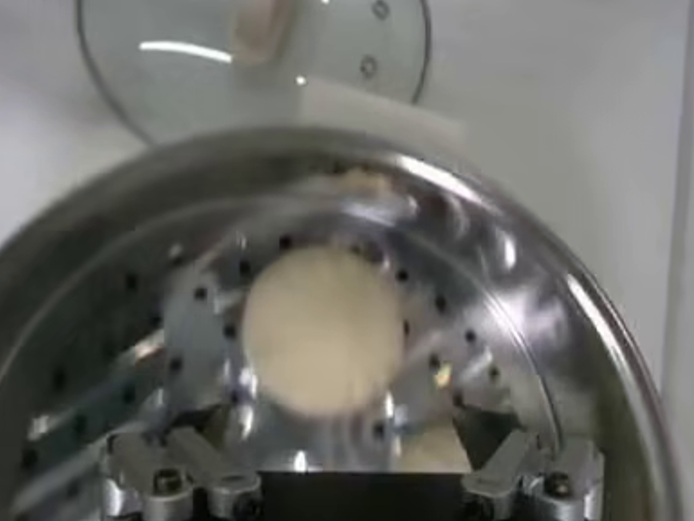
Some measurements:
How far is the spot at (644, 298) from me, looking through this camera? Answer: About 0.503 m
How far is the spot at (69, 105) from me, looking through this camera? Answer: About 0.436 m
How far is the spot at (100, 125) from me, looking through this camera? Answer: About 0.435 m
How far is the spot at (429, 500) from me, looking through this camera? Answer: About 0.153 m
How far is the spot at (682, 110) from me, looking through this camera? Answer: About 0.552 m
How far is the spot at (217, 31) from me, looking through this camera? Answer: About 0.461 m
